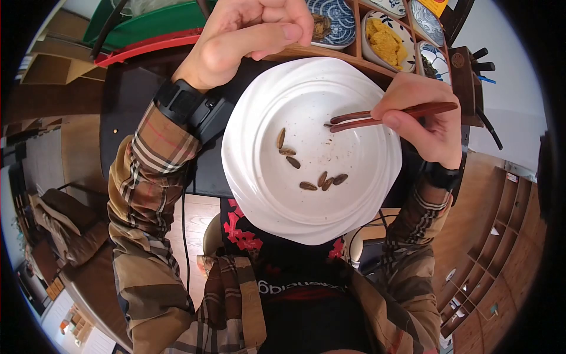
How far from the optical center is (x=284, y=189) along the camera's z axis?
0.22m

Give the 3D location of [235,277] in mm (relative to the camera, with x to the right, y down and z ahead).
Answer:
(-66, 165, 260)

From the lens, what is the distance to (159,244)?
0.19m

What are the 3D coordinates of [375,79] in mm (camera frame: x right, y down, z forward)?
(119, -116, 170)

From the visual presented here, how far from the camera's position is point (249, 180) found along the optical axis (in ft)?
0.62

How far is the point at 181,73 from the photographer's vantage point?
0.404 ft

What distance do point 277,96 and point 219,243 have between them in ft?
1.54

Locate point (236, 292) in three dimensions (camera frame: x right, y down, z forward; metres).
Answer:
(-0.058, 0.171, 0.224)

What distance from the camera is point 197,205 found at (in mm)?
1008

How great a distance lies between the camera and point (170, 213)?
0.715 feet

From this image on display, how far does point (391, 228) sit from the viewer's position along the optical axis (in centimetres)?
30.2

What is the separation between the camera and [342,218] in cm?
21.2

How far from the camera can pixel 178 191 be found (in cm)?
20.0

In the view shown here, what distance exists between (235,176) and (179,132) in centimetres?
7.4

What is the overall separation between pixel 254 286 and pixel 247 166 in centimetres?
18.0

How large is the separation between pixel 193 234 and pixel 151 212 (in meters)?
1.02
